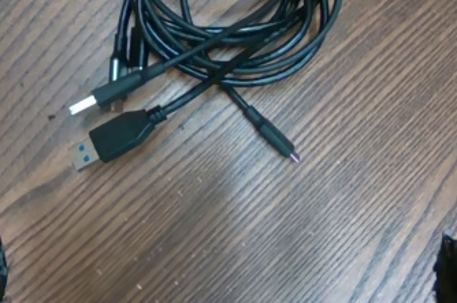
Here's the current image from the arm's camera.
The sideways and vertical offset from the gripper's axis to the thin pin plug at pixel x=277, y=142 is 2.7 centimetres to the right and 5.6 centimetres down.
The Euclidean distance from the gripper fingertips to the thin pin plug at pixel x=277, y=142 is 15.4 centimetres.
